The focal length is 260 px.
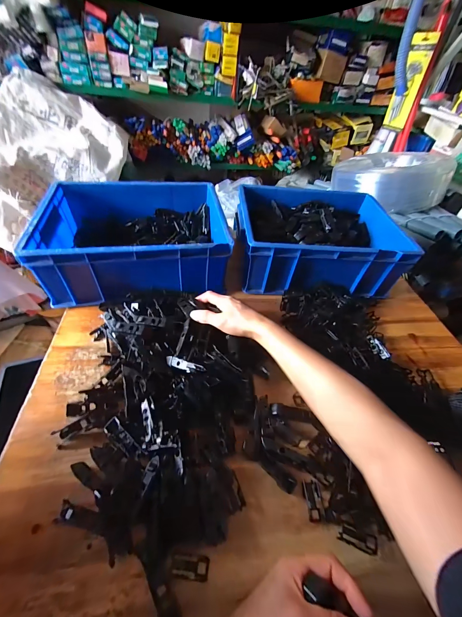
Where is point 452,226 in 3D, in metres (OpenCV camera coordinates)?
(0.635, -0.233, 0.740)

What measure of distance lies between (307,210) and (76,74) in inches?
60.49

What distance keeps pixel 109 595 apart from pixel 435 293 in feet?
4.066

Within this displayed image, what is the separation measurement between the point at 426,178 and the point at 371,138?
1.297 metres

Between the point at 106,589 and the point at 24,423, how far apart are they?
0.706 feet

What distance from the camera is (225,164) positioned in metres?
1.783

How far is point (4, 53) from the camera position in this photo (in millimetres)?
1188

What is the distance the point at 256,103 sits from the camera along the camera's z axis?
149.6 centimetres

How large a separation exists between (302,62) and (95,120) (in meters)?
1.189

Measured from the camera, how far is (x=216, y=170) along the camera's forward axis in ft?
5.995

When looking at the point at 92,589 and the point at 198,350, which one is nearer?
the point at 92,589

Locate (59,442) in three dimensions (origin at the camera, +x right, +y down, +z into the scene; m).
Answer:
(-0.218, 0.170, 0.328)

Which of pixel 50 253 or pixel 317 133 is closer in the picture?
pixel 50 253

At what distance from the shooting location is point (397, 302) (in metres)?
0.583

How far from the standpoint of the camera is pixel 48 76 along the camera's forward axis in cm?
131.3

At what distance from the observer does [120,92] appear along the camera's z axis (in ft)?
4.616

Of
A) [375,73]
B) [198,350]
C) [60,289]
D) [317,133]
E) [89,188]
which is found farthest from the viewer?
[317,133]

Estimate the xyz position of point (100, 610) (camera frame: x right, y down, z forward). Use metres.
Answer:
(-0.121, 0.280, 0.240)

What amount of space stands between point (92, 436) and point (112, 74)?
177.2 centimetres

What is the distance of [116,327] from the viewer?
0.396m

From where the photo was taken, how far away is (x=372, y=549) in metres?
0.279

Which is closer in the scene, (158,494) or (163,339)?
(158,494)

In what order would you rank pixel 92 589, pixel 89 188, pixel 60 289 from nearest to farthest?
pixel 92 589, pixel 60 289, pixel 89 188
